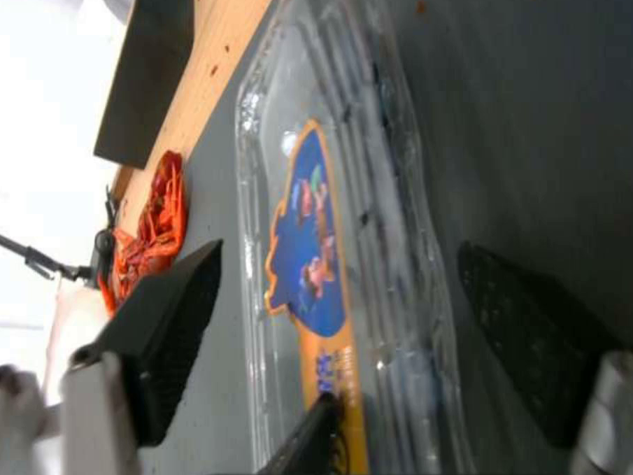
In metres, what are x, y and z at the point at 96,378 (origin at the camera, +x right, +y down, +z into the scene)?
(-0.045, 0.022, 0.068)

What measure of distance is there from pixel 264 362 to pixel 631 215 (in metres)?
0.181

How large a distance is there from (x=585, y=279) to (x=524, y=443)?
0.042 metres

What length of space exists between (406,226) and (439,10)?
78mm

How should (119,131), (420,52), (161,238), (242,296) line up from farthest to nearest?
(119,131) > (161,238) > (242,296) > (420,52)

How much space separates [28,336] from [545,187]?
55.94 inches

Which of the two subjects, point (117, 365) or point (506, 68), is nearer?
point (117, 365)

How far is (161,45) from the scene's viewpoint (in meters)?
0.453

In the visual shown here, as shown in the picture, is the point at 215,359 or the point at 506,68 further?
the point at 215,359

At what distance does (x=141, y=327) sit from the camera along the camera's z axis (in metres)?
0.081

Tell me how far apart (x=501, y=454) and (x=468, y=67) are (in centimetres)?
11.0

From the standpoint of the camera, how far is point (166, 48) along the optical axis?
1.503 feet

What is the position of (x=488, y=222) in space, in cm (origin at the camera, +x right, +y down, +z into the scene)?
(6.3, -0.4, 12.4)

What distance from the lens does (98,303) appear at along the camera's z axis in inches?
21.34

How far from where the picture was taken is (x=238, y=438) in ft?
0.754

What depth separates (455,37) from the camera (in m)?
0.148

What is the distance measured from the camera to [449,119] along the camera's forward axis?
14.4cm

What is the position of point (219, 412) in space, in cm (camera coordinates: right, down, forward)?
(-7.4, 10.0, 25.4)

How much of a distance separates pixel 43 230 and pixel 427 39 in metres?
0.990

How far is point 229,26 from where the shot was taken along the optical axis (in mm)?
369

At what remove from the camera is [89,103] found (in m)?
0.589

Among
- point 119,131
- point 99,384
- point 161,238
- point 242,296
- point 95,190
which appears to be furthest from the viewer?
point 95,190

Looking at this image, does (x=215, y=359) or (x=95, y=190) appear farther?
(x=95, y=190)
